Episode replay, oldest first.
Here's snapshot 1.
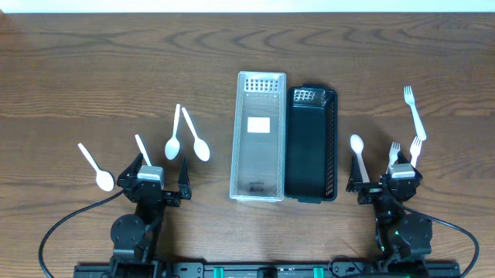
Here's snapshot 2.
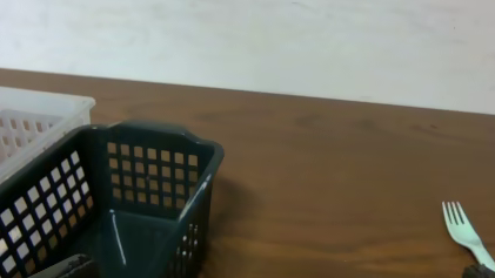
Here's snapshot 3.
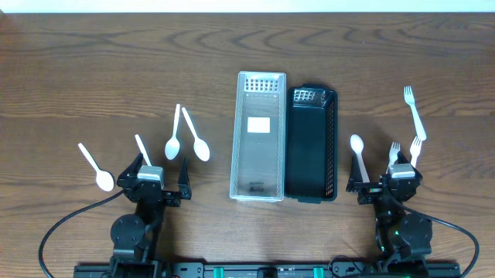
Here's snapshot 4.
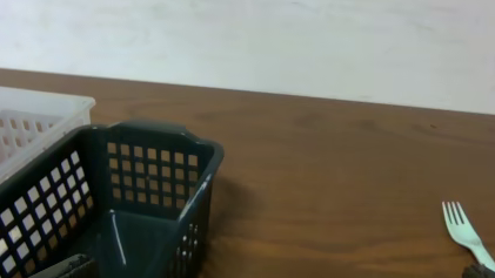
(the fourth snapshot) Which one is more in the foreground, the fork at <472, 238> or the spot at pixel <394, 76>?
the fork at <472, 238>
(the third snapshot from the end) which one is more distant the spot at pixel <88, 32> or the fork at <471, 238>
the spot at pixel <88, 32>
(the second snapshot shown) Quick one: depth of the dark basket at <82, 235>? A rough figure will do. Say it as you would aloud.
thirteen inches
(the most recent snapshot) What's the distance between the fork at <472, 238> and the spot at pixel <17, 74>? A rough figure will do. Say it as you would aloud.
twenty-seven inches
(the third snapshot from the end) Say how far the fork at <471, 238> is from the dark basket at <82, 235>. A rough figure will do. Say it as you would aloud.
fourteen inches
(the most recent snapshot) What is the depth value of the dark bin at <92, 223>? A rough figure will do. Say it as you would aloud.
fourteen inches
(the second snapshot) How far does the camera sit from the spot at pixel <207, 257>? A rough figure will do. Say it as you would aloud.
thirteen inches
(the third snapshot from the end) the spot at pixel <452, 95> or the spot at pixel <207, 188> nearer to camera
the spot at pixel <207, 188>
